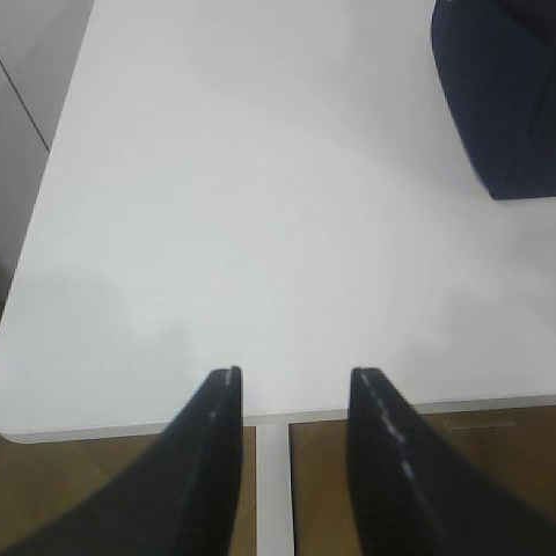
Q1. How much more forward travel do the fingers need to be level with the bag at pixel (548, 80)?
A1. about 24.8 cm

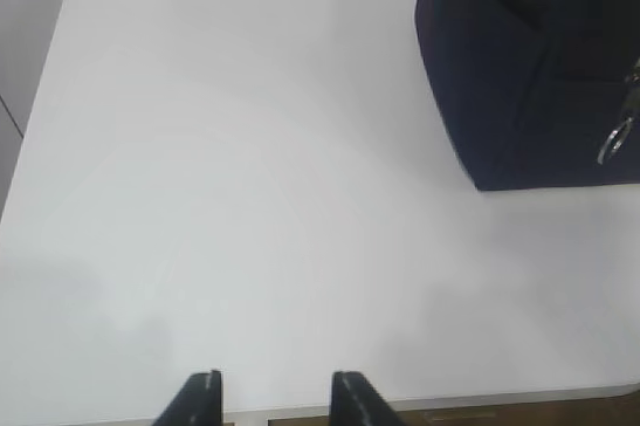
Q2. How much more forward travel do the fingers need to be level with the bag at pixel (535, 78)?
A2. about 24.7 cm

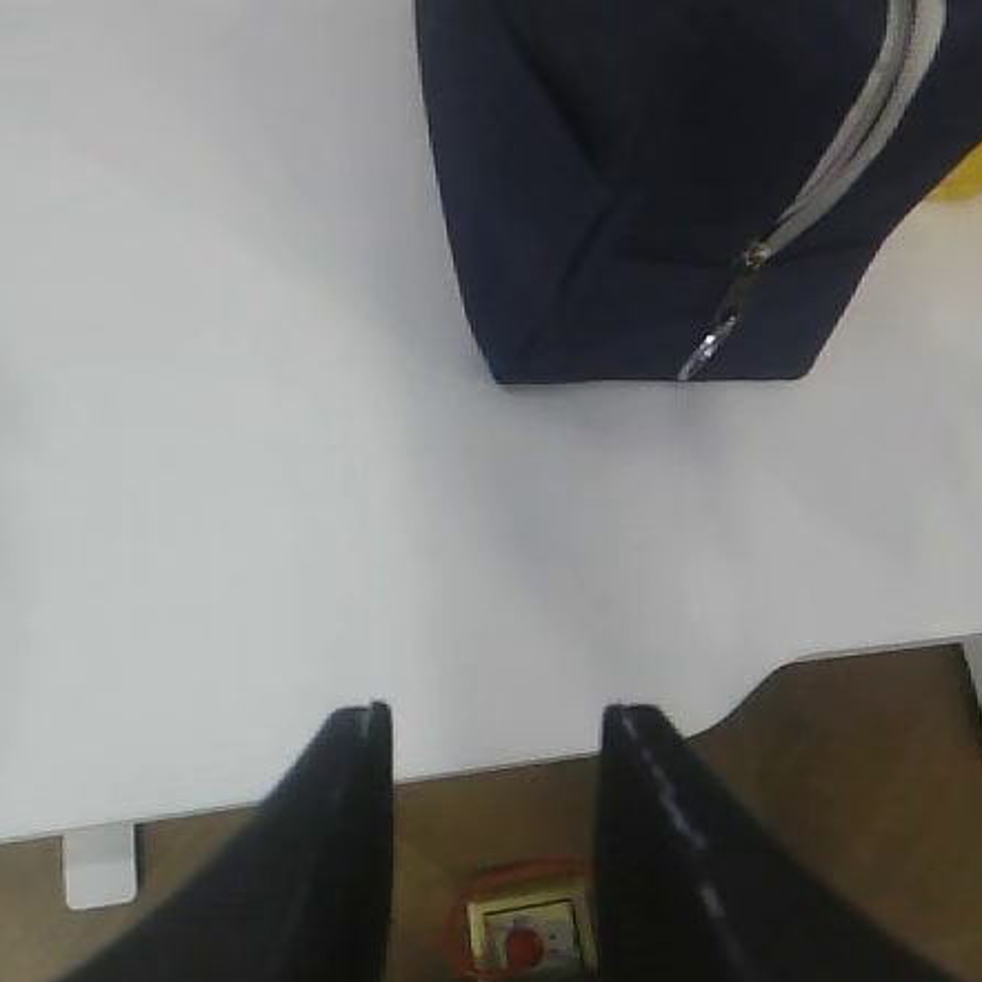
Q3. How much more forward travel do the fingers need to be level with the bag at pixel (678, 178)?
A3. about 23.6 cm

